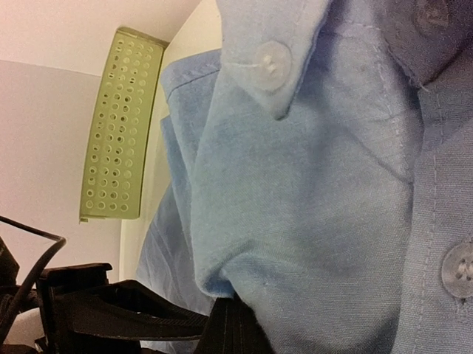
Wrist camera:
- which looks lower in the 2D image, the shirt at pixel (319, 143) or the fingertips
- the fingertips
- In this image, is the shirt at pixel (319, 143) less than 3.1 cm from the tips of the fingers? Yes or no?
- no
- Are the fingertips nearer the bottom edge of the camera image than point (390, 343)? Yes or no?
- no
